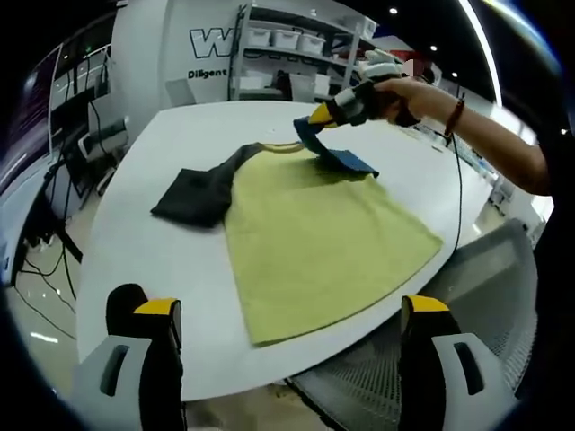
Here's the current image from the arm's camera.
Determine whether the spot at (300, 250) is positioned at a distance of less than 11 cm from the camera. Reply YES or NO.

NO

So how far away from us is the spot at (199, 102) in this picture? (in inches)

Depth: 79.4 in.

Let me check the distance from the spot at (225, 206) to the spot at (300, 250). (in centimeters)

Close to 12.8 cm.

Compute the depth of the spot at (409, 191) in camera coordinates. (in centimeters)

Close to 43.3 cm.

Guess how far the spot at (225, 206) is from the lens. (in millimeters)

The spot at (225, 206) sits about 274 mm away.

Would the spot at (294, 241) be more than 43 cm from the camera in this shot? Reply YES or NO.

NO

